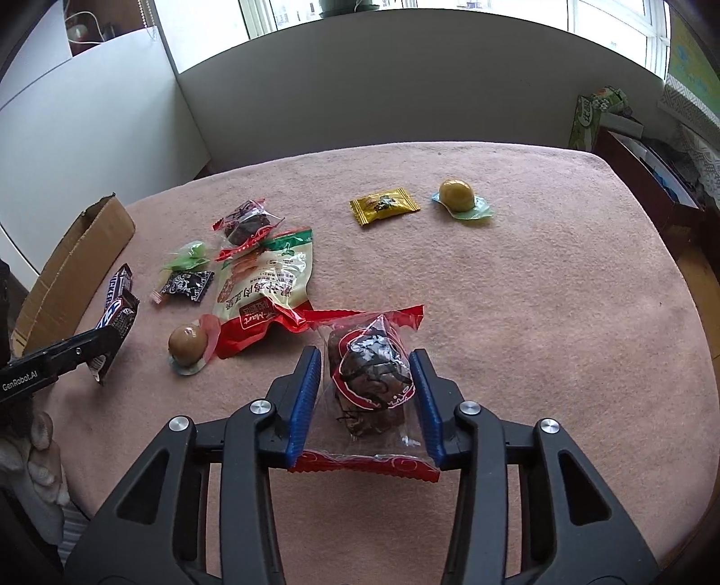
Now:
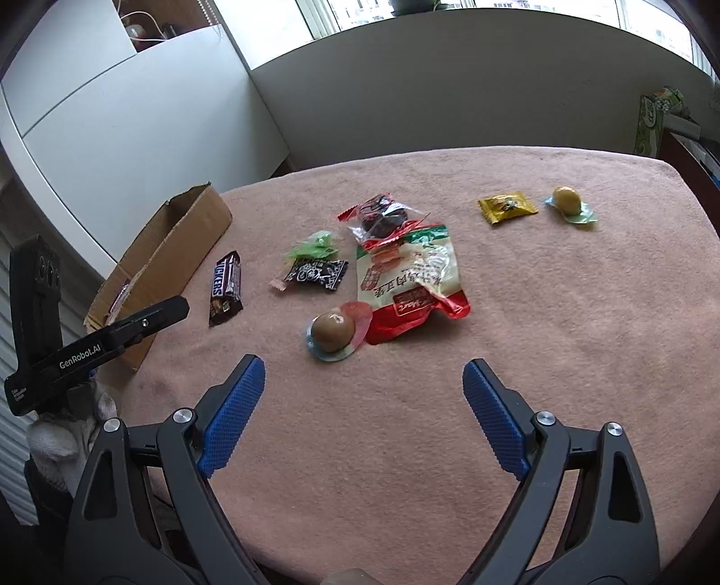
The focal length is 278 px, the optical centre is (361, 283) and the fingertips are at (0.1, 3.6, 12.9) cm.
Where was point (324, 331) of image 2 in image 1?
[176, 345]
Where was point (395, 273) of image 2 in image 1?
[245, 283]
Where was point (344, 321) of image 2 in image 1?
[195, 334]
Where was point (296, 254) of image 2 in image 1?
[171, 266]
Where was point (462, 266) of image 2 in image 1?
[319, 274]
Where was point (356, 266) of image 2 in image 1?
[219, 277]
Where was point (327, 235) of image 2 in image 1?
[199, 245]
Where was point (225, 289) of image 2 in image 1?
[114, 302]
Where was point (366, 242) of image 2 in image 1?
[221, 251]
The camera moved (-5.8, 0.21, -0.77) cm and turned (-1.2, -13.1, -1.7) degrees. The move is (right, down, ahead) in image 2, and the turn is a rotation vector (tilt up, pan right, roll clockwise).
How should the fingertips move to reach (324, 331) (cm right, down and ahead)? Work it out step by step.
Match in image 1: (176, 345)
Lens distortion: too large to triangulate
Depth ≈ 17.4 cm
Right of the camera = (x − centre x) × depth / focal length = (324 − 361) × 17.4 / 278 = -2.3 cm
Down from the camera = (y − centre y) × depth / focal length = (331 − 283) × 17.4 / 278 = 3.0 cm
Offset = (right, down, depth) − fingertips = (-2.3, 3.0, 17.4) − (0.1, 3.6, 12.9) = (-2.4, -0.6, 4.5) cm
Would closing now pinch that exact spot? no
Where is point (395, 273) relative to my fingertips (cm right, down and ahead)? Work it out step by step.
Match in image 1: (245, 283)
Lens distortion: too large to triangulate
Depth ≈ 18.8 cm
Right of the camera = (x − centre x) × depth / focal length = (395 − 361) × 18.8 / 278 = 2.3 cm
Down from the camera = (y − centre y) × depth / focal length = (273 − 283) × 18.8 / 278 = -0.7 cm
Offset = (right, down, depth) − fingertips = (2.3, -0.7, 18.8) − (0.1, 3.6, 12.9) = (2.2, -4.3, 5.9) cm
Would closing now pinch that exact spot? no
